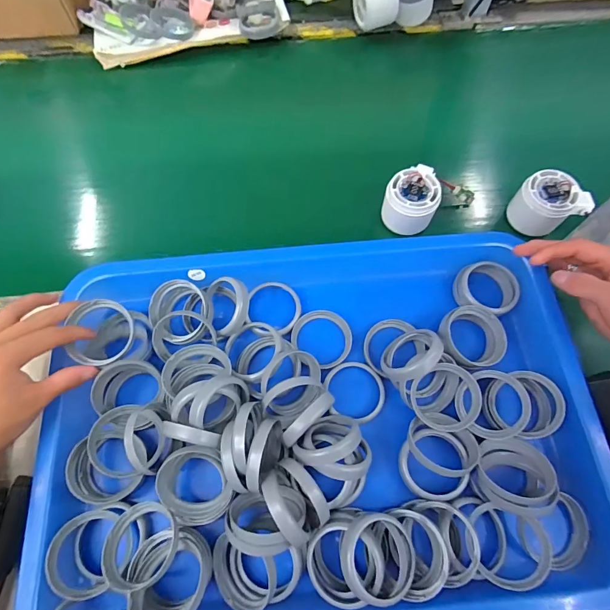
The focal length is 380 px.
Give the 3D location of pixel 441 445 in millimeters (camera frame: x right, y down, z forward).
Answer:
(125, 130, 342)

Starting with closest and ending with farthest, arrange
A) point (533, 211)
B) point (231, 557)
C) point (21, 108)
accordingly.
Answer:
point (231, 557) < point (533, 211) < point (21, 108)

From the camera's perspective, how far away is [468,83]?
26.42 inches

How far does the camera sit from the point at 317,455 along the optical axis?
30.2 centimetres

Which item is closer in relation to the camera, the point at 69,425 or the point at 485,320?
the point at 69,425

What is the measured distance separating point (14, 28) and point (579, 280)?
803 millimetres

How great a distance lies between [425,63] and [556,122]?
0.746ft

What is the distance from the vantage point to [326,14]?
606 mm

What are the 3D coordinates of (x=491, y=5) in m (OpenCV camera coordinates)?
(0.287, -0.457, 0.599)

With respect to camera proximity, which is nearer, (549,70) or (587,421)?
(587,421)

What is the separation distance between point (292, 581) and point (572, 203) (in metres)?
0.46

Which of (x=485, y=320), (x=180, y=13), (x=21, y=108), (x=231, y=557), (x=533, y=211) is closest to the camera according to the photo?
(x=231, y=557)

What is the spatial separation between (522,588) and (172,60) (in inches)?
30.19

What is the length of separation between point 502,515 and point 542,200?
1.052 feet

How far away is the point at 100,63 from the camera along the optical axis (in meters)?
0.57

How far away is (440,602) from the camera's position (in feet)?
0.90

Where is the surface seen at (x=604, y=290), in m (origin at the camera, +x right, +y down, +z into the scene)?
(0.239, -0.010, 0.302)

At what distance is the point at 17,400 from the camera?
29.2 centimetres

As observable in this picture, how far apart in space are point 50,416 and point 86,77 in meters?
0.53

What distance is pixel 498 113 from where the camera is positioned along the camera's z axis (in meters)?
0.65

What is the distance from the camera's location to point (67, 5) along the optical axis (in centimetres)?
56.5

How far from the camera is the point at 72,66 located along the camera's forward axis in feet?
1.90

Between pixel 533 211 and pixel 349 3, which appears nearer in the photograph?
pixel 533 211
